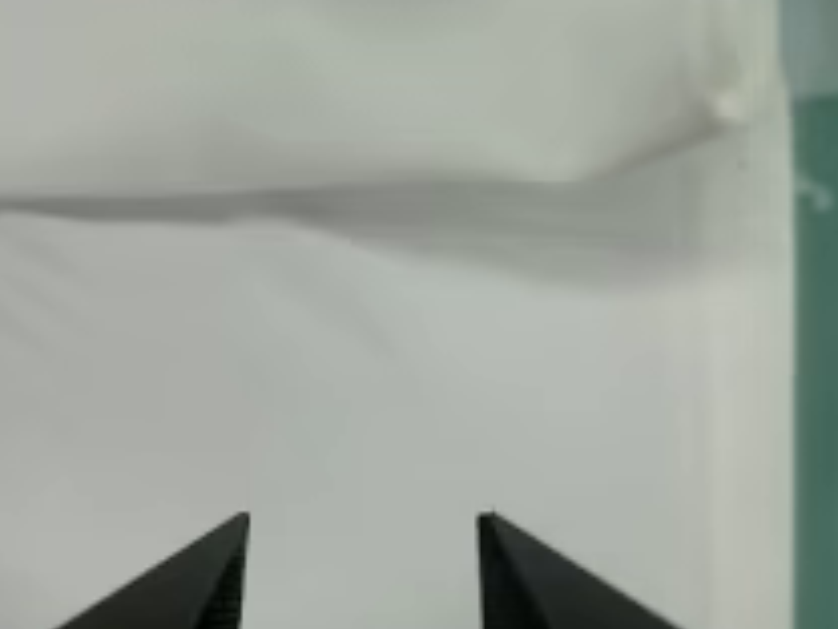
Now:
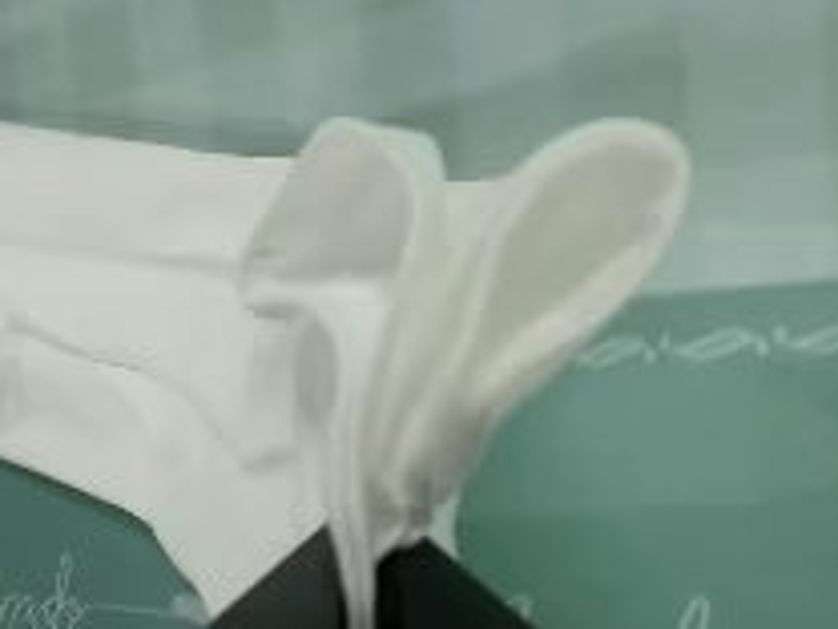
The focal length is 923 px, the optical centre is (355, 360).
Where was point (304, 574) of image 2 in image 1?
on the gripper
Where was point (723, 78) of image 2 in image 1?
out of view
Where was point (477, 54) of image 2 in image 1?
out of view
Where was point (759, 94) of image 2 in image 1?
out of view
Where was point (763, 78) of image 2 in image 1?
out of view
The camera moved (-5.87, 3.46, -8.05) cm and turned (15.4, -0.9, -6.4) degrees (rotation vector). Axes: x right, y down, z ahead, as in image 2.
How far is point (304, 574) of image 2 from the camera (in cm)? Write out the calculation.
Match in image 1: it moves with the camera, so can't triangulate
Estimated depth ≈ 15.7 cm
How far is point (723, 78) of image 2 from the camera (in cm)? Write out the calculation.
Match in image 1: out of view, so can't triangulate
Estimated depth ≈ 29.3 cm
